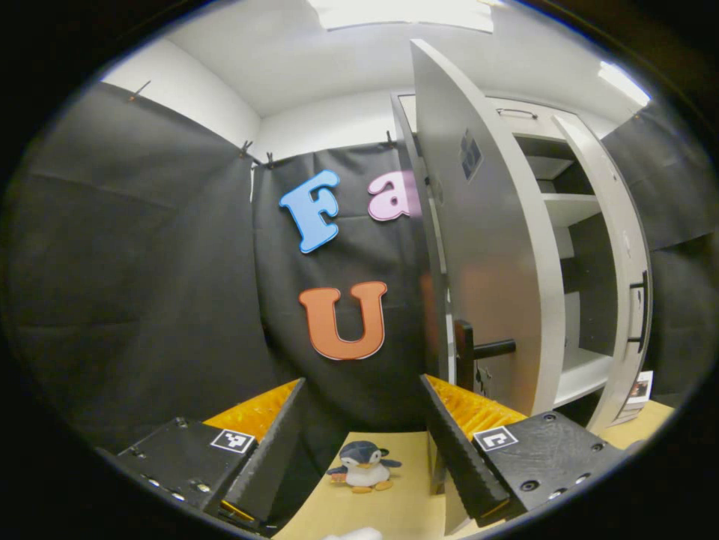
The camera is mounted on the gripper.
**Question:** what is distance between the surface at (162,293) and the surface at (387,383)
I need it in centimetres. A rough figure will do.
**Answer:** 81 cm.

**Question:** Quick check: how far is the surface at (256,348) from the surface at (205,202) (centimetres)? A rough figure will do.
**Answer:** 58 cm.

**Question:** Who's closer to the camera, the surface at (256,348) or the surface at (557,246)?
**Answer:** The surface at (557,246).

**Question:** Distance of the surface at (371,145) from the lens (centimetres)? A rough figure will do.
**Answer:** 92 cm.

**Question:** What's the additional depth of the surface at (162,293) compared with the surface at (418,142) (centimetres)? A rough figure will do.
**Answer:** 10 cm.

